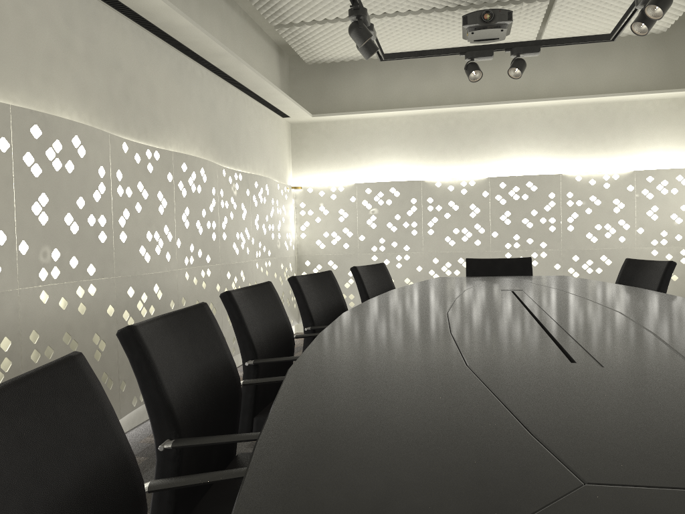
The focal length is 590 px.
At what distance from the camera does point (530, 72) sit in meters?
5.26

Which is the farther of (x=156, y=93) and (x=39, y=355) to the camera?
(x=156, y=93)

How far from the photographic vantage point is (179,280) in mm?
3311

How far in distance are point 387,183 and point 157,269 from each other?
282cm

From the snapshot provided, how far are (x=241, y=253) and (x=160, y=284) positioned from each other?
1.16 metres

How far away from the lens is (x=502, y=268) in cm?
380

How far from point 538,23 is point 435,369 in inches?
162

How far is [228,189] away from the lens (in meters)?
4.05

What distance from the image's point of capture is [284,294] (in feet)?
17.1

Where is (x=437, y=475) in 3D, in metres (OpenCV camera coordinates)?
(0.10, 0.23, 0.62)

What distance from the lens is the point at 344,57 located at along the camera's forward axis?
5205 millimetres

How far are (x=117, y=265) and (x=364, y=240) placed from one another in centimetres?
304

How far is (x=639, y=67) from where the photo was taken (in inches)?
200

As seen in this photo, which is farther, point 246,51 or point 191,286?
point 246,51

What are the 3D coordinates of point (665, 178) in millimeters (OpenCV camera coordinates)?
(2687, -653, 4929)

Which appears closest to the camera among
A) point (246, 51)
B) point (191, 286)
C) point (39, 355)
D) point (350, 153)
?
point (39, 355)

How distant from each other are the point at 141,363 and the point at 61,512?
434 millimetres

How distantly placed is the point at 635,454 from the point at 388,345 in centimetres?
74

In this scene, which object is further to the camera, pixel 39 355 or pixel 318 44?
pixel 318 44

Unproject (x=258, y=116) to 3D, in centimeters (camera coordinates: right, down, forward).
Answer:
(-68, -114, 482)

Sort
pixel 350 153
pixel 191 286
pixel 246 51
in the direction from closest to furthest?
1. pixel 191 286
2. pixel 246 51
3. pixel 350 153

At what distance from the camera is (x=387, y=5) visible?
4.09 metres

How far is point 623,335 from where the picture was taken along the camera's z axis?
1.42 metres
